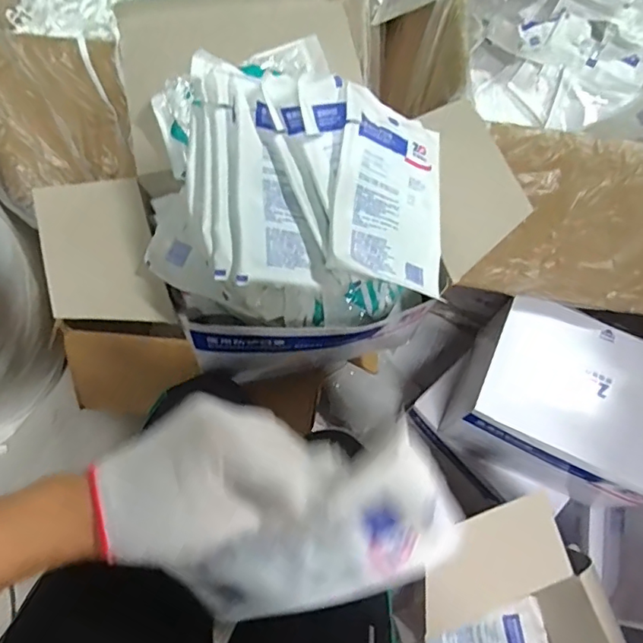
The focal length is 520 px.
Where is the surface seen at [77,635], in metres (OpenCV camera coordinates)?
(-0.205, 0.264, 0.441)

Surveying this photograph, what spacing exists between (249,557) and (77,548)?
0.374 feet

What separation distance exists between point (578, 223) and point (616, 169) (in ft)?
0.223

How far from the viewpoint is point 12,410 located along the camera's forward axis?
91.7cm

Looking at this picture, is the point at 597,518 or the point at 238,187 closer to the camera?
the point at 238,187

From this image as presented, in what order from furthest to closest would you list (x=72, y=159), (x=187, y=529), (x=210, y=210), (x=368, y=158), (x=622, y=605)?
(x=622, y=605) → (x=72, y=159) → (x=368, y=158) → (x=210, y=210) → (x=187, y=529)

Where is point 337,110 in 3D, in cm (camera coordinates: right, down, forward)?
(1.4, -18.9, 47.1)

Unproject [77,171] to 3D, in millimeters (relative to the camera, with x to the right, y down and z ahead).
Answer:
(-303, -187, 653)

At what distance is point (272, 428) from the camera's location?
0.996 ft

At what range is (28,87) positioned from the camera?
0.607 meters

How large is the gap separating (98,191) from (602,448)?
0.658 m

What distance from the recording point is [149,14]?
57.1cm

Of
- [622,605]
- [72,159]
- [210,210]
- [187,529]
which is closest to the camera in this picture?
[187,529]

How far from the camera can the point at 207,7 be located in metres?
0.587

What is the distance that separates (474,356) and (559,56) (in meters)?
0.439

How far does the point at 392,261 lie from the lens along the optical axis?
47.4 centimetres

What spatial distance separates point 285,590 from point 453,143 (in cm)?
44.9

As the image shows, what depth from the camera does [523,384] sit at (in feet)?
2.207

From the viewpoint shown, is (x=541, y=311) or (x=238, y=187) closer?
(x=238, y=187)

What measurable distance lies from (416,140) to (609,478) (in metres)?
0.472

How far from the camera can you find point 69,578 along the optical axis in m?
0.455

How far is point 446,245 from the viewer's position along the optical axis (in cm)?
51.7
